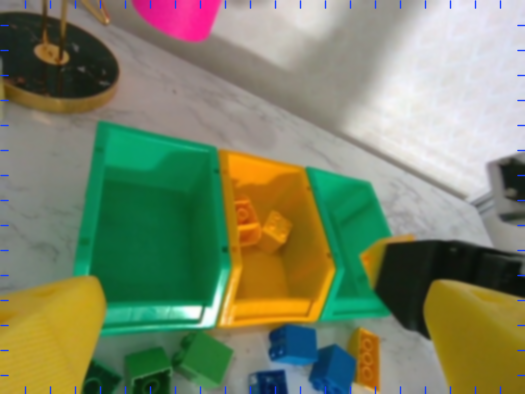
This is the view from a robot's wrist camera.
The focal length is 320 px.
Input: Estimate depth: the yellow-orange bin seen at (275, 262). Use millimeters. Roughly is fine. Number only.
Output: 403
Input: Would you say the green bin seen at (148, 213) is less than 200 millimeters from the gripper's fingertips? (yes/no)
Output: no
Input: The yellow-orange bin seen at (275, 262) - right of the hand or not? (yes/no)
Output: yes
